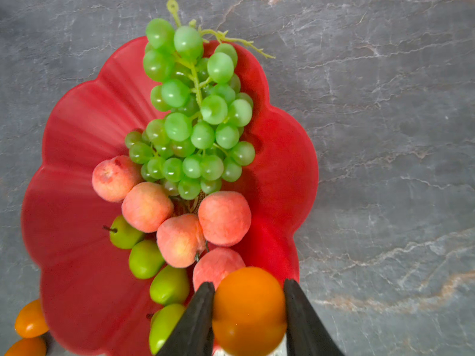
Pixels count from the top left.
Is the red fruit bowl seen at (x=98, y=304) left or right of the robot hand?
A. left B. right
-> A. left
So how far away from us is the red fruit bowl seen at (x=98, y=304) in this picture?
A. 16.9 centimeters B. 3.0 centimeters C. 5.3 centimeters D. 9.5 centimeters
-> A. 16.9 centimeters
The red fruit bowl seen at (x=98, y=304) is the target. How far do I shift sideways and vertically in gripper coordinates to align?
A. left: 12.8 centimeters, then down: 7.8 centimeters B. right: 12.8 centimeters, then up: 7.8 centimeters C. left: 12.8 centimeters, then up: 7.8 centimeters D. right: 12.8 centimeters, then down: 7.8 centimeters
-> A. left: 12.8 centimeters, then down: 7.8 centimeters
